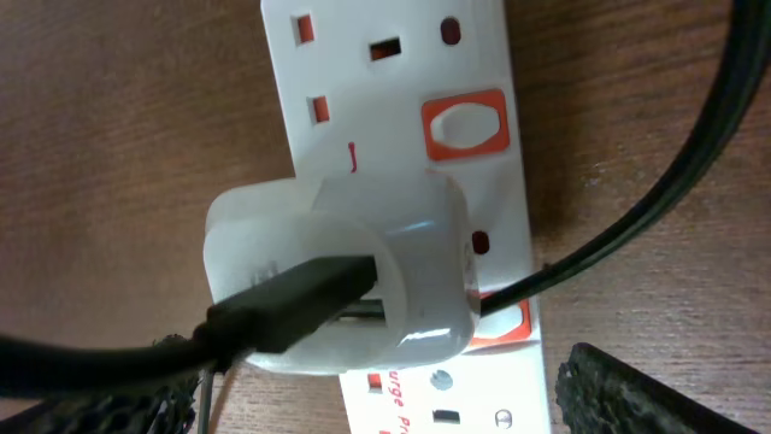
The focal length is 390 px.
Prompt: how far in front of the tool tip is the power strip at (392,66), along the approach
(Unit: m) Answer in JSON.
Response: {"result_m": 0.037}

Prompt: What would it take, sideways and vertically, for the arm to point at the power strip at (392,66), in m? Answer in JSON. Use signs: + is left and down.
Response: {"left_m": -0.002, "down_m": -0.064}

